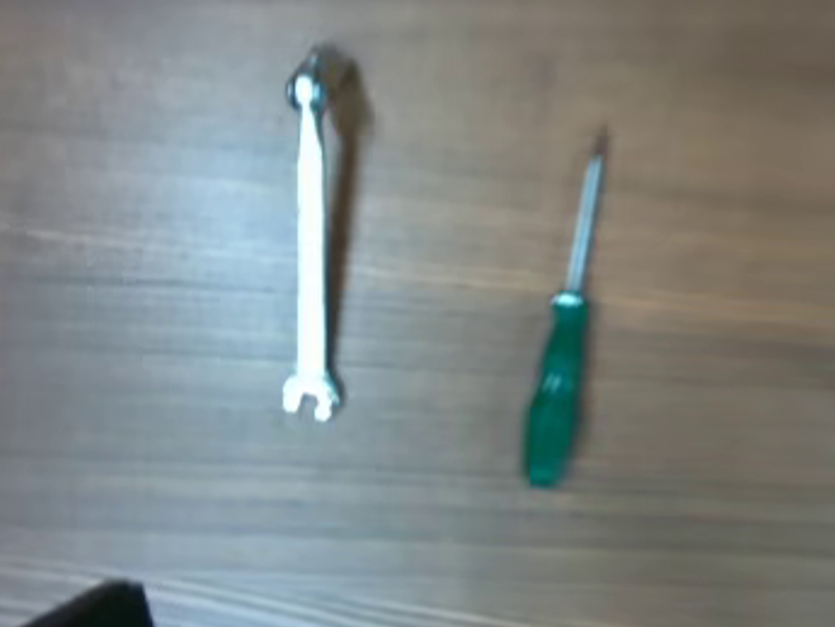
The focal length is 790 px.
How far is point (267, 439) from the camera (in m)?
0.309
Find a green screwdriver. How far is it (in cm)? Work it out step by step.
Location: (555, 403)
Edge pixels: (543, 484), (589, 163)
Size in the image = sqrt((589 - 543)**2 + (484 - 163)**2) = 324 px
True size ~ 12.4 cm
Depth = focal length * true size / size in the image = 790 * 12.4 / 324 = 30.2 cm
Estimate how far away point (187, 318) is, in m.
0.309
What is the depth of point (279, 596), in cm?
30.9
